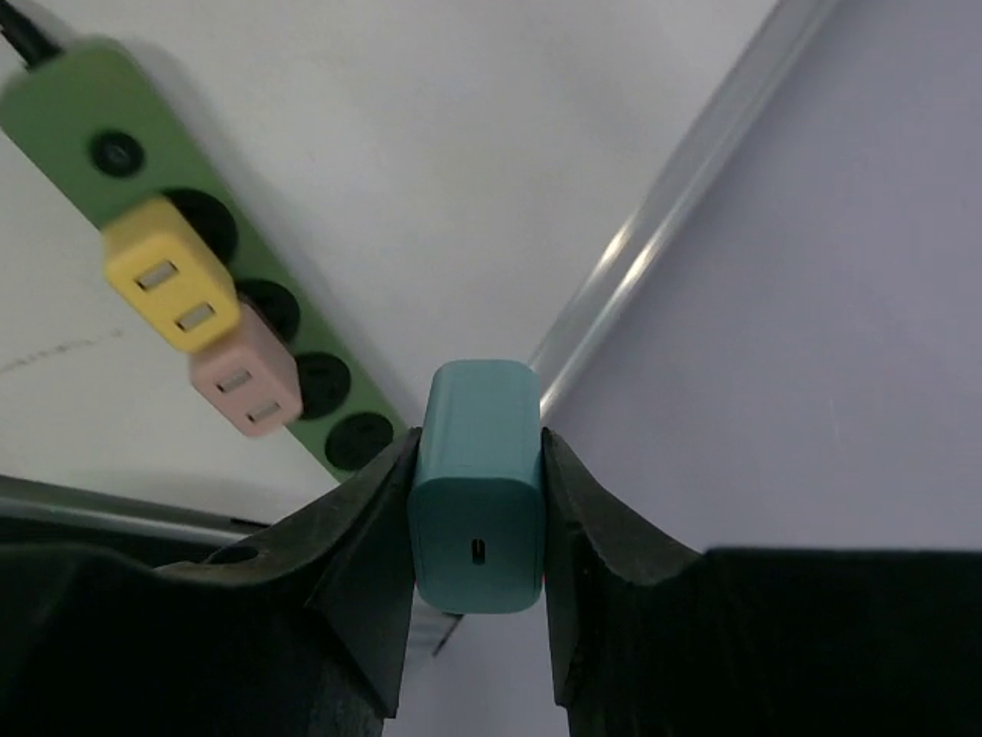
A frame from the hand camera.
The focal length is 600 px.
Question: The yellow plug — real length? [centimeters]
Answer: 5 centimetres.

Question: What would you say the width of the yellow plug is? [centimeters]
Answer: 3 centimetres.

